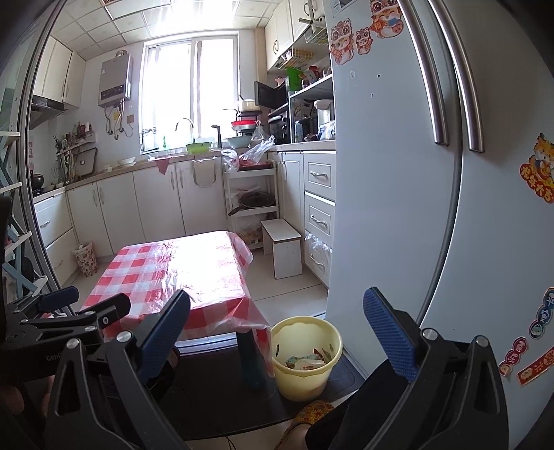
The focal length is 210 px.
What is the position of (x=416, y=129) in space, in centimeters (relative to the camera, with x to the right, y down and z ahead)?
(25.7, -19.2, 29.8)

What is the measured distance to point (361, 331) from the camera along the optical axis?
0.578 m

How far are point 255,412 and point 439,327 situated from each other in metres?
0.603

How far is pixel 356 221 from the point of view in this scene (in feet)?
1.766

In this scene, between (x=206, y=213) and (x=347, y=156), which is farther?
(x=206, y=213)

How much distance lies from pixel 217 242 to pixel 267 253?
79.9 centimetres

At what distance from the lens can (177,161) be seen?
1.433 meters

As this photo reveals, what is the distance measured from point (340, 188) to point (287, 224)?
85.5 cm

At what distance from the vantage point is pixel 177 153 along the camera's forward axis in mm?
1881

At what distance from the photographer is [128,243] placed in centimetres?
149.0

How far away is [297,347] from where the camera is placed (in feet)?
2.143

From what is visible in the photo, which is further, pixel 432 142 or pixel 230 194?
pixel 230 194

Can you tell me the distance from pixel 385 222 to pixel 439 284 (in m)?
0.188

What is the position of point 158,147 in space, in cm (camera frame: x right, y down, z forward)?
(-122.1, -87.4, 181.8)

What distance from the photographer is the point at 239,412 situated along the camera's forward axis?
20.18 inches

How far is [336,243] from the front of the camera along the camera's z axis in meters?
0.655

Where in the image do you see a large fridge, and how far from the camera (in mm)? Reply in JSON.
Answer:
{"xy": [398, 173], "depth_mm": 372}
